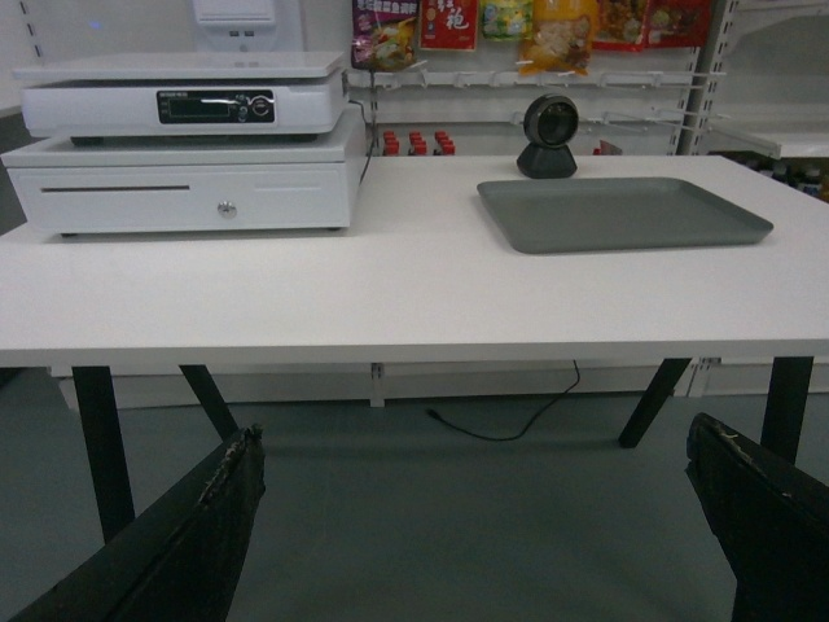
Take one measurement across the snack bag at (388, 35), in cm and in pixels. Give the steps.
True size: about 16.0 cm
Endpoints: (353, 34), (414, 36)
Size in the image = sqrt((414 - 353)^2 + (36 - 34)^2) = 61 px
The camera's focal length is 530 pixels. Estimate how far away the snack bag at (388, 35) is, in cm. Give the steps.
Depth = focal length * true size / size in the image = 530 * 16.0 / 61 = 139.0 cm
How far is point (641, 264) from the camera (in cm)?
59.7
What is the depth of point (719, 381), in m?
1.535
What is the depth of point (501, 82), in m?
1.433
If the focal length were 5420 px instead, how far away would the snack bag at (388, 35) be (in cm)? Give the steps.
Depth = focal length * true size / size in the image = 5420 * 16.0 / 61 = 1421.6 cm
